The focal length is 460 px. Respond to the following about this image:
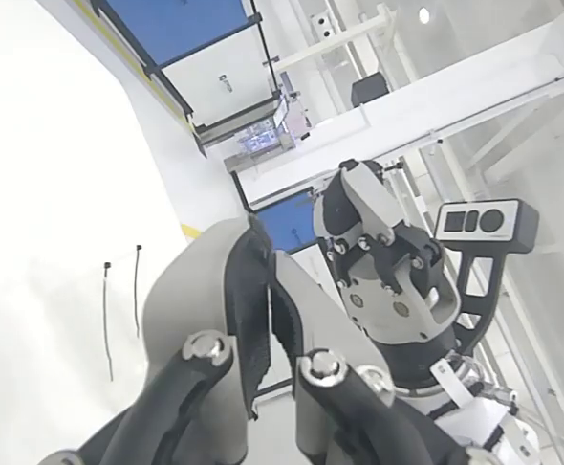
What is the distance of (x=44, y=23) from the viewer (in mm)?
500

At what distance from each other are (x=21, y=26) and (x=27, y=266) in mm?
286

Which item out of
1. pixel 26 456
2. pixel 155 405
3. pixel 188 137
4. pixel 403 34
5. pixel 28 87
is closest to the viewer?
pixel 155 405

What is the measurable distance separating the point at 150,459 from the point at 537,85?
4132 mm

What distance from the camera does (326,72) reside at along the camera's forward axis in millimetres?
5791

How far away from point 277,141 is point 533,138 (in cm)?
263.9

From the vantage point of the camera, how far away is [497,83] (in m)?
3.568

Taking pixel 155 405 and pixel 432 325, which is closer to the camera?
pixel 155 405

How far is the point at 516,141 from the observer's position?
4.794 meters

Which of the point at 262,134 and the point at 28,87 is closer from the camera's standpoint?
the point at 28,87

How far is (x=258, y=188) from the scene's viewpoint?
4.191 meters

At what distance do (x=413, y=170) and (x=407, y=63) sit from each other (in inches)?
53.13

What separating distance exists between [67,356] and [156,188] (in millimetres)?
396

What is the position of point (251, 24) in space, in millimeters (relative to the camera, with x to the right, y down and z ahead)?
(-213, -1449, 3052)

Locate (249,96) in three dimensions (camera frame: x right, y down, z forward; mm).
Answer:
(-295, -1202, 3846)

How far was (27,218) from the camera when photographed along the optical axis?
0.331 metres

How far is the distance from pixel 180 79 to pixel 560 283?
4479 mm

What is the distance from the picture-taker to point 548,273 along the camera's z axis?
4905 mm

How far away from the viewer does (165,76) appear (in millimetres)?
3210

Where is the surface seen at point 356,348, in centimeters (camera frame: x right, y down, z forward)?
(1.7, 2.7, 9.7)

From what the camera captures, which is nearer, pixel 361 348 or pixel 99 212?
pixel 361 348

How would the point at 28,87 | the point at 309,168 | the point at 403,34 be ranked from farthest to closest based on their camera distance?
1. the point at 403,34
2. the point at 309,168
3. the point at 28,87

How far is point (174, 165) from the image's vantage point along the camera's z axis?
2913mm
